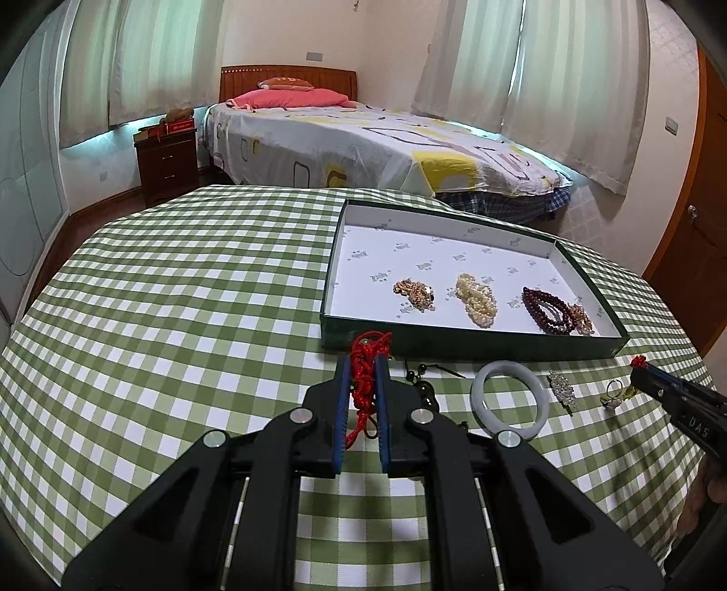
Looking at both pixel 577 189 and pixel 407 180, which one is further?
pixel 577 189

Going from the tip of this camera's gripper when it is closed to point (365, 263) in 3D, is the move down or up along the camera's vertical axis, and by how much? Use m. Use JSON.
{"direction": "up", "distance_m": 0.065}

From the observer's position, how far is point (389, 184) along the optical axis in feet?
1.76

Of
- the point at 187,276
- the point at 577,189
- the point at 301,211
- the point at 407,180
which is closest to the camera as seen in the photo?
the point at 187,276

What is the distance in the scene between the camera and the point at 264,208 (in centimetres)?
36.9

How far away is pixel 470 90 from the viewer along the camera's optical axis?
1.42 meters

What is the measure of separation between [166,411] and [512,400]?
24.9 centimetres

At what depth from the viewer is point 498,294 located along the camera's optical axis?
28.1 centimetres

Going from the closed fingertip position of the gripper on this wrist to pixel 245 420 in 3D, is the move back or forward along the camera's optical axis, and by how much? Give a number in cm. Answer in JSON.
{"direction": "forward", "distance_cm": 1.9}

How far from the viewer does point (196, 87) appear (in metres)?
1.38

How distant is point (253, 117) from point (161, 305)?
46.31 inches

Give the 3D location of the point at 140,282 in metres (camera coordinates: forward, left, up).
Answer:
(0.227, 0.235, 0.012)

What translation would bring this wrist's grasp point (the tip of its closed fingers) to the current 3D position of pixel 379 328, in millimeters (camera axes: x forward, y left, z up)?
(53, -11, 12)

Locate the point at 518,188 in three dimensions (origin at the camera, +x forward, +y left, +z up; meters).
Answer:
(0.821, -0.545, 0.367)

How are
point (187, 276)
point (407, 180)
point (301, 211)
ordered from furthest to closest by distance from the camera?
point (407, 180) > point (301, 211) > point (187, 276)

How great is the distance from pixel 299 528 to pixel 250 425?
70 mm

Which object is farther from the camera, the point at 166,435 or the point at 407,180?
the point at 407,180

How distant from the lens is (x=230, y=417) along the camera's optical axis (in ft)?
0.49

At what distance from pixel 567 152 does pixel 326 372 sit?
174.1 cm

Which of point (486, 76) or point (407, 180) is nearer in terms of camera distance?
point (407, 180)

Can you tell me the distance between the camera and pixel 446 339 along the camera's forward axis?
0.19 m

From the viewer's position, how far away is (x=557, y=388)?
0.19 m

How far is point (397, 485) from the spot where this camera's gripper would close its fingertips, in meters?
0.08

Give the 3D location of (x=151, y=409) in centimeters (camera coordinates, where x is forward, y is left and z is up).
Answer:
(13.7, 14.3, -7.9)

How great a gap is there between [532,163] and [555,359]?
135.5 cm

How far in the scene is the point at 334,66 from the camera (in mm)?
2049

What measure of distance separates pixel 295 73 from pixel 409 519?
2.76 metres
